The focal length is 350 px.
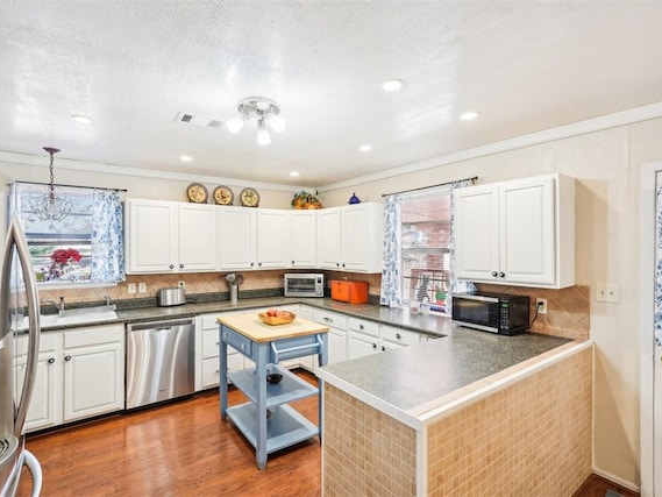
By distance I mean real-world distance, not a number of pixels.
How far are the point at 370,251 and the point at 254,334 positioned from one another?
5.83 feet

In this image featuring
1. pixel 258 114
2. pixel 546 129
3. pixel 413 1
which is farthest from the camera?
pixel 546 129

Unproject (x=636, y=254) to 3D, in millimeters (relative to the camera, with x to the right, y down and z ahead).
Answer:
(1945, 37, 2277)

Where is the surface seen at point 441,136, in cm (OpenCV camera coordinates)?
(87, -88, 281)

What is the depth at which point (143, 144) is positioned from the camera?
2.98 m

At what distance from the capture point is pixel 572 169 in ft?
8.34

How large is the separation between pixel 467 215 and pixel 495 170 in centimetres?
51

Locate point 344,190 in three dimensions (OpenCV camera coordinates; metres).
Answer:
(0.18, -0.77, 4.66)

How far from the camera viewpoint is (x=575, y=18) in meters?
1.38

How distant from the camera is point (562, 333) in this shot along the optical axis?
2.60 meters

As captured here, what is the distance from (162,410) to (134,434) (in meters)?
0.46

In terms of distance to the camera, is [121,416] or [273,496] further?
[121,416]

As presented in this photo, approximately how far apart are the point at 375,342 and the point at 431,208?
4.85 feet

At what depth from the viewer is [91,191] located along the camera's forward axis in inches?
141

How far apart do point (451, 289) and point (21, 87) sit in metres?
3.32

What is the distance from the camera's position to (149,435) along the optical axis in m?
2.91

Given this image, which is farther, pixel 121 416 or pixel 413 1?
pixel 121 416

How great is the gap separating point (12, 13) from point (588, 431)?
377cm

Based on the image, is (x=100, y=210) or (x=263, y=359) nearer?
(x=263, y=359)

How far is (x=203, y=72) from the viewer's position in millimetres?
1762

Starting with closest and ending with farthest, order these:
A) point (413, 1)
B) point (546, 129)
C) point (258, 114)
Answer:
point (413, 1)
point (258, 114)
point (546, 129)

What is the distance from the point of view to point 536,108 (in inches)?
88.4

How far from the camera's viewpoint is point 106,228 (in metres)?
3.59
